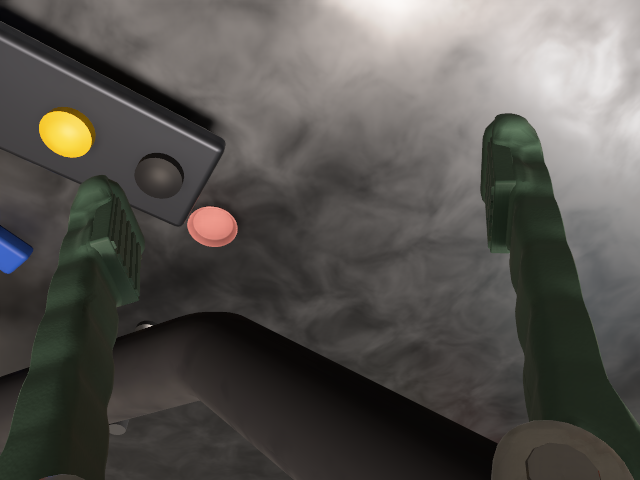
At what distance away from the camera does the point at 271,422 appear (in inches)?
10.68

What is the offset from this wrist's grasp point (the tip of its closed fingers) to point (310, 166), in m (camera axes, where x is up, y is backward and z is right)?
(0.048, -0.274, -0.003)

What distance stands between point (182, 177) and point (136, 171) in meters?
0.03

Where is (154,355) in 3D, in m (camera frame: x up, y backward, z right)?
(-0.088, -0.369, -0.126)

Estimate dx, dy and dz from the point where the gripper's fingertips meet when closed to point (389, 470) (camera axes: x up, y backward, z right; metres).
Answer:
(-0.122, -0.037, 0.036)

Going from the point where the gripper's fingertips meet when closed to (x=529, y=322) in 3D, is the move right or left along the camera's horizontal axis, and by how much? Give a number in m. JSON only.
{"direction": "right", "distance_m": 0.050}

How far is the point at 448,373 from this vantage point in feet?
2.10

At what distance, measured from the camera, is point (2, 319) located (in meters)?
0.55

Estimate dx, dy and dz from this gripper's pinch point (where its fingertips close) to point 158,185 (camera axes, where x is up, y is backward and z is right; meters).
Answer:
(0.022, -0.194, -0.118)

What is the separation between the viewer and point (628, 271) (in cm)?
54.5

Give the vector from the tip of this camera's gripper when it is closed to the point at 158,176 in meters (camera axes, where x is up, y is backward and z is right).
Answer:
(0.028, -0.189, -0.116)

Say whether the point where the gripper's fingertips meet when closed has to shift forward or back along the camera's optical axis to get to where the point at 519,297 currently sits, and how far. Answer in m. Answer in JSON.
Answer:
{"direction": "back", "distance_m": 0.065}

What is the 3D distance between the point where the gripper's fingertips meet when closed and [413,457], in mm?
130

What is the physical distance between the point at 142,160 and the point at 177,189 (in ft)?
0.11

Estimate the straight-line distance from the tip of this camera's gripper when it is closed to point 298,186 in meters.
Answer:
0.29

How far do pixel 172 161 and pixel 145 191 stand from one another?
3.4 cm

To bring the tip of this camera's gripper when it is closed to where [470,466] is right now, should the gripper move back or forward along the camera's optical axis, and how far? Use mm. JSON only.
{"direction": "forward", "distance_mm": 25}

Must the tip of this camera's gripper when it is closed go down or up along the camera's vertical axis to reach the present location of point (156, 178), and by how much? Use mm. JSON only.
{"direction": "up", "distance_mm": 26}

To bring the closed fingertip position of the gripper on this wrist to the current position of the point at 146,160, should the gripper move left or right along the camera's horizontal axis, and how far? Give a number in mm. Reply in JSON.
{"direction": "left", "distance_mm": 125}

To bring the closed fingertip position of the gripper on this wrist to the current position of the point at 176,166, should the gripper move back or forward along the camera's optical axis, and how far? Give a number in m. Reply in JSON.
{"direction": "forward", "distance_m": 0.195}
